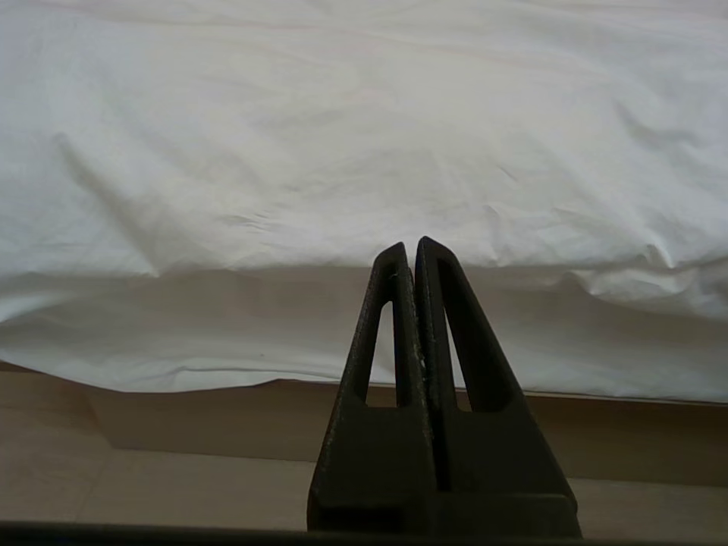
<question>Would point <268, 393> be farther from the viewpoint than point <209, 161>?</question>
<answer>Yes</answer>
<question>Guess how far the pale floor at <111, 485> is from the lens. Report lengths in inches.</question>
<answer>~30.9 in</answer>
<question>Say the depth of point <73, 90>. Report lengths in inches.</question>
<answer>~16.0 in</answer>
<question>Depth estimate for point <659, 453>, please. Report lengths in inches.</question>
<answer>~29.5 in</answer>
<question>Depth-wise, which is further back, point <549, 39> or point <297, 399>?</question>
<answer>Point <297, 399></answer>
<question>what is distance between point <659, 453> and the pale floor at <111, 485>
Report lengths in inches.</question>
<answer>~33.9 in</answer>
<question>What depth would a depth sensor at the camera report for point <102, 493>? Report lengths in inches.</question>
<answer>~30.5 in</answer>
